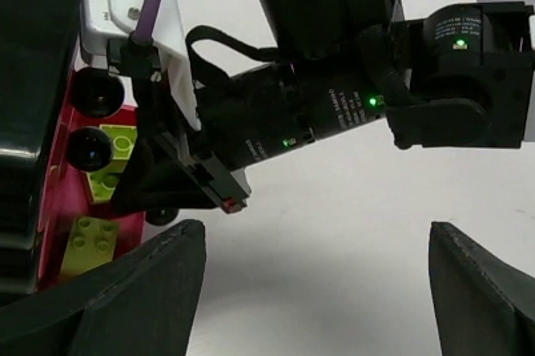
| fingertips to the studded lime brick near (93,235) (cm) | 28.0 |
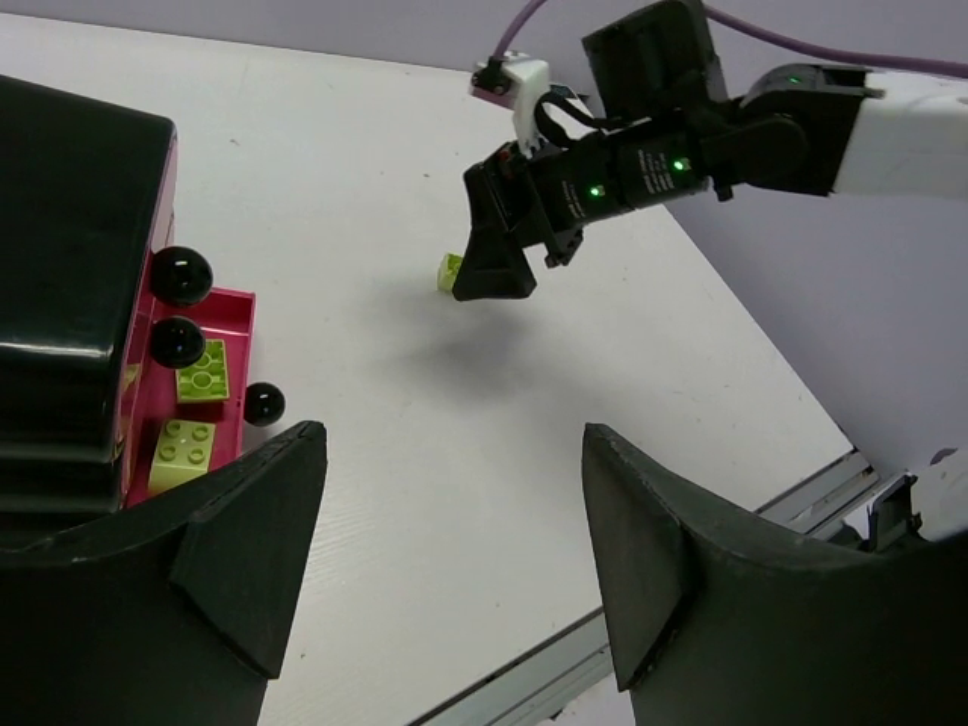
| fingertips to the studded lime brick near (203,381) (cm) | 29.8 |
